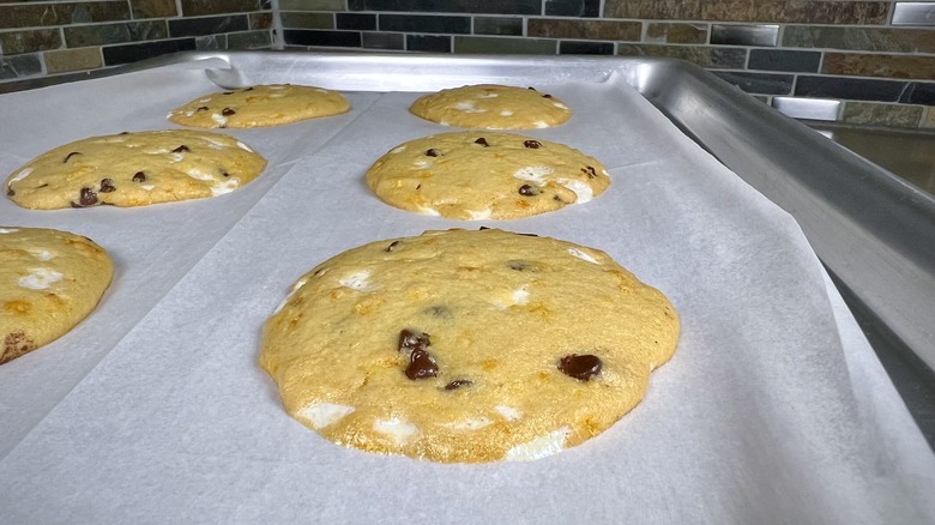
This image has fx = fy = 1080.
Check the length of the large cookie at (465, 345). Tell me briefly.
Roughly 3.7 in at its longest.
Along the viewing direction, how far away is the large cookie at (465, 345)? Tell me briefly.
It's 9.6 in away.
